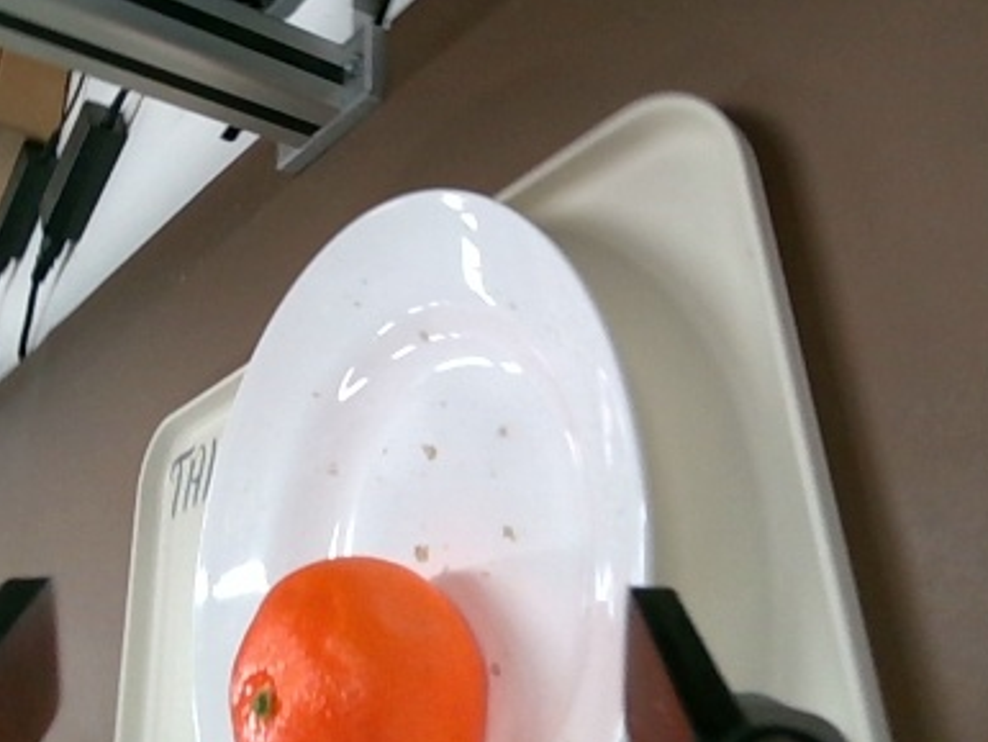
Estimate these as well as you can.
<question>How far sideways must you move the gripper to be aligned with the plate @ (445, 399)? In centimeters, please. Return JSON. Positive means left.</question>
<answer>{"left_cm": -2.3}</answer>
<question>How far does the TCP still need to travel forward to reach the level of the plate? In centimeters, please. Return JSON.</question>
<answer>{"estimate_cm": 16.8}</answer>
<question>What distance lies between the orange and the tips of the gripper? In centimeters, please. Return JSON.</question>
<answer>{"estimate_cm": 10.7}</answer>
